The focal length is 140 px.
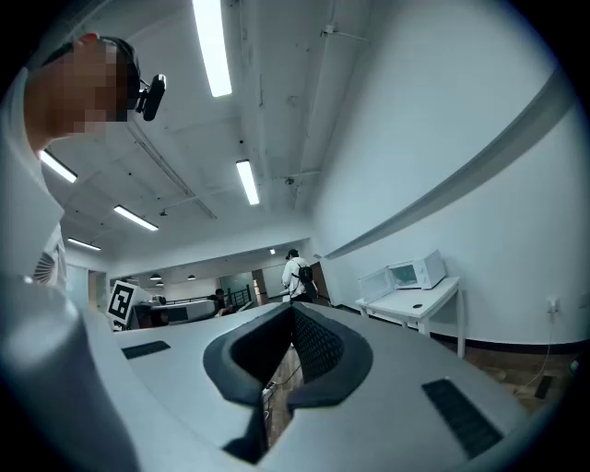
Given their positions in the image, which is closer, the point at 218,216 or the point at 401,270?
the point at 401,270

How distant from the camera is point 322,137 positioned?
2.041m

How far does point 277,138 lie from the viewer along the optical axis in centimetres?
211.7

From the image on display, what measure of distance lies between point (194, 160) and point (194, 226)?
8.007ft

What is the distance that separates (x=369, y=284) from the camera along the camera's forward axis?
46.47 inches

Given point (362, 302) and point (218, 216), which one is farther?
point (218, 216)

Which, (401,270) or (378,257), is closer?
(401,270)

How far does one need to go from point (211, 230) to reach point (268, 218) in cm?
181.6

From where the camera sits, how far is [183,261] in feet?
11.602

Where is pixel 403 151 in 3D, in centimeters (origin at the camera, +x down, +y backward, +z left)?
(-77.9, -97.1, -100.5)

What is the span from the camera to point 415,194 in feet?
3.247

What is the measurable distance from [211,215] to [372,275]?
13.934 feet

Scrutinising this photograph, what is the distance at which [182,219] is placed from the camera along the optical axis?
376.0 centimetres

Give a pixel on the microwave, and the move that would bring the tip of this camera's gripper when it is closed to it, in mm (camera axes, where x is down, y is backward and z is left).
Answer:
[416, 273], offset (259, -807, -1015)

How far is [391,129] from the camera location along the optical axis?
3.254 ft

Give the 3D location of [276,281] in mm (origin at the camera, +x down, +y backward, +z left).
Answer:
(1562, -4564, 631)

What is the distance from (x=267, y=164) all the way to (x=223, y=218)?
2.406 m

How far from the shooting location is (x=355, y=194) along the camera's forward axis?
1896mm
